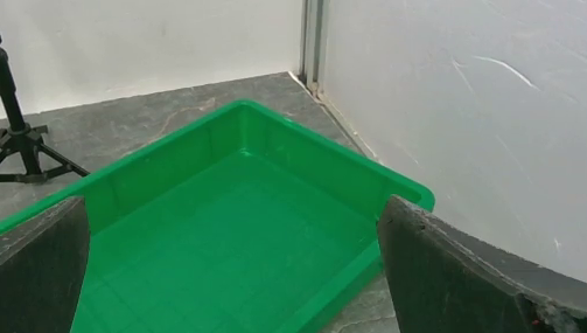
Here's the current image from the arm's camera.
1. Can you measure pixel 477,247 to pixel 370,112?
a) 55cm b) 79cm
a)
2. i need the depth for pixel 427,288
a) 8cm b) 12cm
b)
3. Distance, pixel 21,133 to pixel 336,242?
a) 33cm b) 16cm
a)
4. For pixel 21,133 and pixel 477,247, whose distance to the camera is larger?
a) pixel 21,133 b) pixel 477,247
a)
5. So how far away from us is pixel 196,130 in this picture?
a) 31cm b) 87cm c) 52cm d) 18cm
c)
